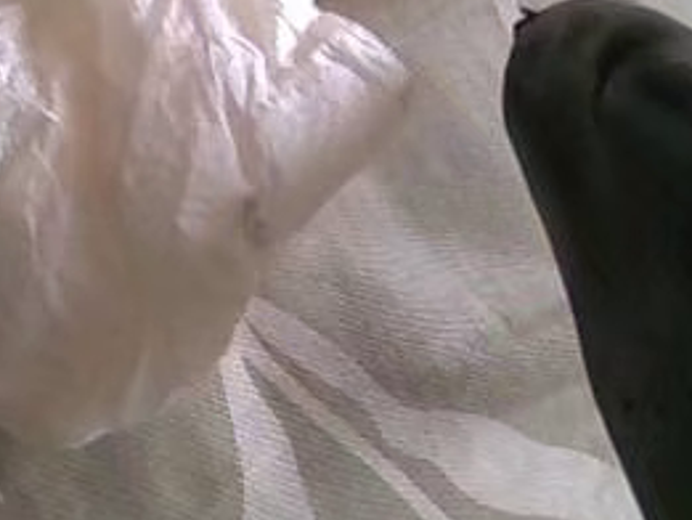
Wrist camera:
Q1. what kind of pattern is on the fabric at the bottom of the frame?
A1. pale leaf-like shapes on grey-beige

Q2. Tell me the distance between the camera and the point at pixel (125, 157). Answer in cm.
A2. 9.4

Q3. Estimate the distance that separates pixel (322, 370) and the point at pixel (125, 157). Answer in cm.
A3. 4.2

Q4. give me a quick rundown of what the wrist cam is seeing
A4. A crumpled, translucent whitish item that looks like a thin plastic bag fills the left side. A dark, rounded object comes in along the right edge, possibly part of the gripper. Both are over a pale patterned fabric, and the image is fairly blurry.

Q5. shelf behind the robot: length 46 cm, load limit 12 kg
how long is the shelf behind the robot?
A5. The shelf behind the robot is 46 cm long.

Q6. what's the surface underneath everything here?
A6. It's a light grey-beige patterned fabric with a fine woven texture.

